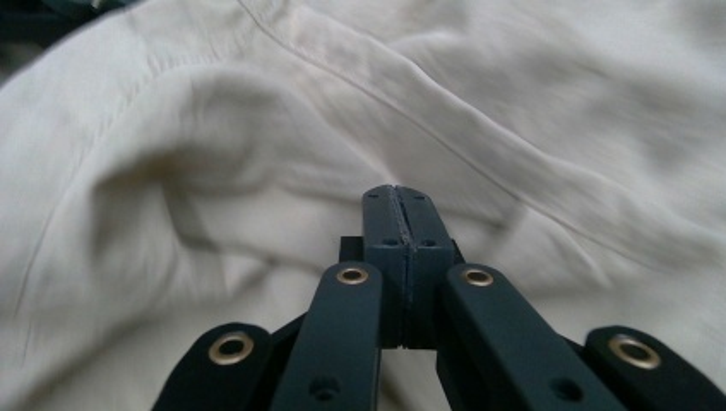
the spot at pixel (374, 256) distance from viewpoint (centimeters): 8
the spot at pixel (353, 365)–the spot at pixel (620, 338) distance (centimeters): 4
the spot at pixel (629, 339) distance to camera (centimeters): 6
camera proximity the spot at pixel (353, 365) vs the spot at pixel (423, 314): spot at pixel (353, 365)
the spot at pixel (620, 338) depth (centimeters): 6
